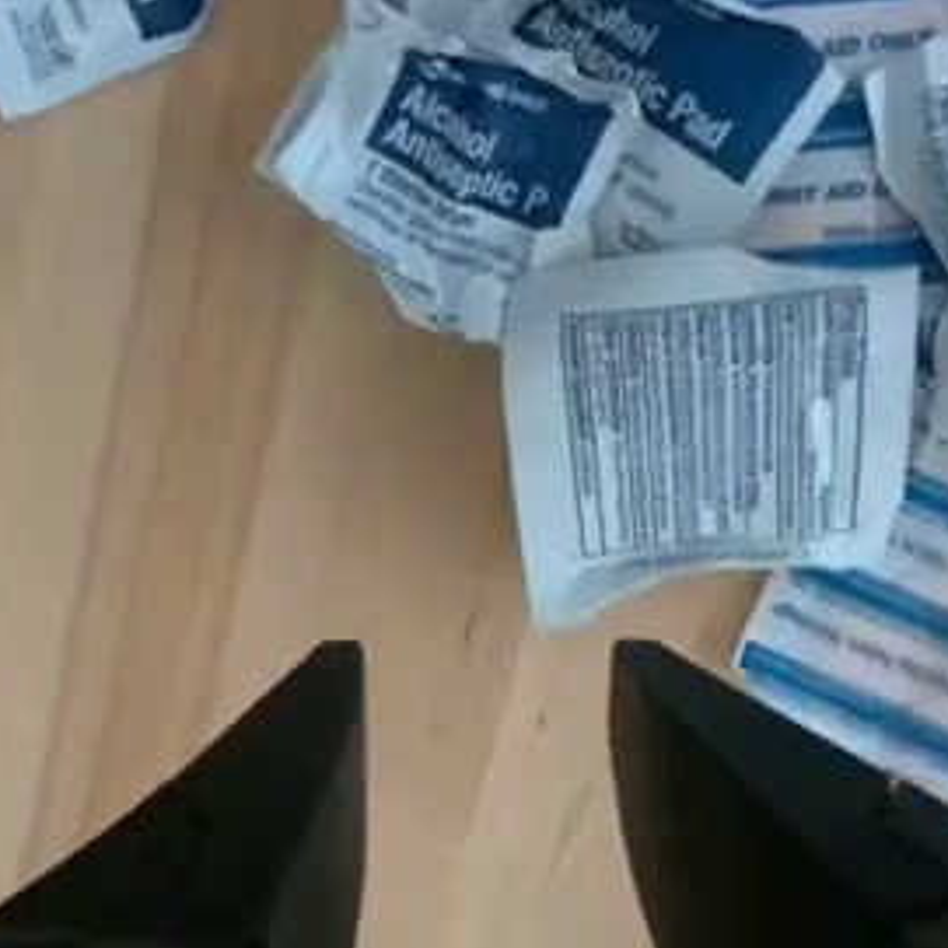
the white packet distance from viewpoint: 0.148 m
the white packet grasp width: 0.052 m
